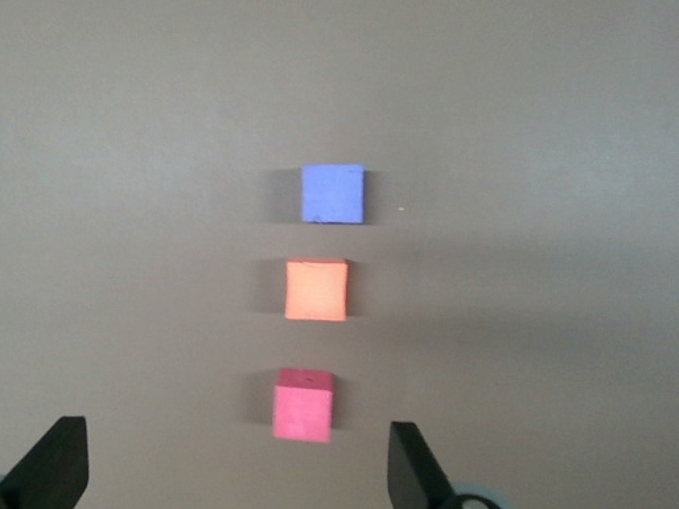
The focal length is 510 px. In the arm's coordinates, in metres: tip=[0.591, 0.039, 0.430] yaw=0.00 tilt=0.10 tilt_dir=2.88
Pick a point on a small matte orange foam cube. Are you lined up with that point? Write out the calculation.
Small matte orange foam cube: at (315, 278)
Going straight down, the gripper lands at: (295, 291)
Gap right in the picture ≈ 0.020 m
Gap up in the picture ≈ 0.014 m
Picture right, in the arm's axes = (cos(yaw), sin(yaw)) = (cos(0.00), sin(0.00)) = (1.000, 0.000)
Picture up, in the arm's axes = (-sin(yaw), cos(yaw)) = (0.000, 1.000)
Move = gap right × picture right + gap up × picture up = 0.020 × (1.000, 0.000) + 0.014 × (0.000, 1.000) = (0.020, 0.014) m
New position = tip + move = (0.591, 0.039) + (0.020, 0.014) = (0.611, 0.053) m
Length of the move = √(0.020² + 0.014²) = 0.024 m
Lined up (within 0.02 m)? 0.024 ≥ 0.02, so no
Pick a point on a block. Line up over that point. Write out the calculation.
Block: at (303, 390)
Going straight down, the gripper lands at: (295, 291)
Gap right in the picture ≈ 0.006 m
Gap up in the picture ≈ -0.107 m
Picture right, in the arm's axes = (cos(yaw), sin(yaw)) = (cos(0.00), sin(0.00)) = (1.000, 0.000)
Picture up, in the arm's axes = (-sin(yaw), cos(yaw)) = (0.000, 1.000)
Move = gap right × picture right + gap up × picture up = 0.006 × (1.000, 0.000) + (-0.107) × (0.000, 1.000) = (0.006, -0.107) m
New position = tip + move = (0.591, 0.039) + (0.006, -0.107) = (0.597, -0.068) m
Length of the move = √(0.006² + (-0.107)²) = 0.107 m
Lined up before moving (within 0.02 m)? 0.107 ≥ 0.02, so no
